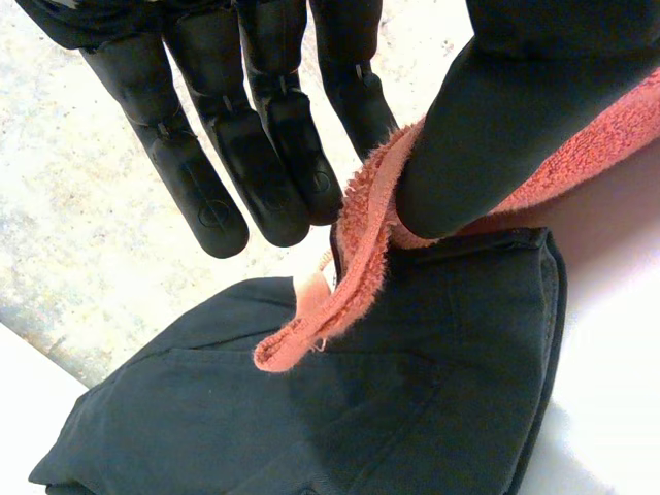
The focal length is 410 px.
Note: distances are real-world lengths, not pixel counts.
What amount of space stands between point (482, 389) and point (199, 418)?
14.2 centimetres

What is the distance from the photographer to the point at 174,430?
21.0cm

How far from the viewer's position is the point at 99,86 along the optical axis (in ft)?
1.746

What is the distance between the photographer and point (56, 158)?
0.528 meters

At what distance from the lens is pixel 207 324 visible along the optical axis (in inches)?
9.41

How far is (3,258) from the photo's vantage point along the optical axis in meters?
0.524

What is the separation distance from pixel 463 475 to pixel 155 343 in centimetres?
18.7

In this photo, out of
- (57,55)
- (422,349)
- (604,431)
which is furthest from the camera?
(57,55)

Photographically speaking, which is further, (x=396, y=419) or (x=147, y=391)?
(x=147, y=391)

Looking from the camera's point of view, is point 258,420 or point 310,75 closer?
point 258,420

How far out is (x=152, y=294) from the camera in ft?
1.924

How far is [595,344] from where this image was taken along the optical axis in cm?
16.0

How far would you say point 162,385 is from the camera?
22.6cm

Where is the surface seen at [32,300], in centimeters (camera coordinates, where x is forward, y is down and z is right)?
(54.1, 6.7, -40.3)

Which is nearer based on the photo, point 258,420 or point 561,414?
point 561,414

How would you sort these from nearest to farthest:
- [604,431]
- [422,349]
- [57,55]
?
1. [604,431]
2. [422,349]
3. [57,55]

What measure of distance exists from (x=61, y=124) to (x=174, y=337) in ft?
1.452

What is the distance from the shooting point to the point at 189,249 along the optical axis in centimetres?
59.4

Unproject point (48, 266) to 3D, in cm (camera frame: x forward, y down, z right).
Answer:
(54.2, 2.1, -38.1)

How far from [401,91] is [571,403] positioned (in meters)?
0.614

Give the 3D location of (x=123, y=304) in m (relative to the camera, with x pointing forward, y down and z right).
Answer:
(0.576, 0.077, -0.297)

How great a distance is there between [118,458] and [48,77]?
51.2 centimetres

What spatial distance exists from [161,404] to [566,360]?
0.659ft
